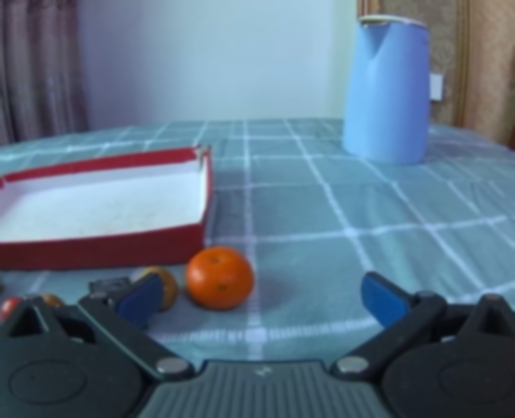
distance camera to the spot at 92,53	1.150 meters
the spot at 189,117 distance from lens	1.222 meters
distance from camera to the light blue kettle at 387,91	0.406 meters
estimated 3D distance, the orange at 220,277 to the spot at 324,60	1.043 meters
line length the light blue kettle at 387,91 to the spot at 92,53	1.341 meters
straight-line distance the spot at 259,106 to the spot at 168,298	1.065 meters
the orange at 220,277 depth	0.186 meters
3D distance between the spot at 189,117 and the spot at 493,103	1.226 meters
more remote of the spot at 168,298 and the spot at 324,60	the spot at 324,60
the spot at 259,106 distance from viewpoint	1.148 meters
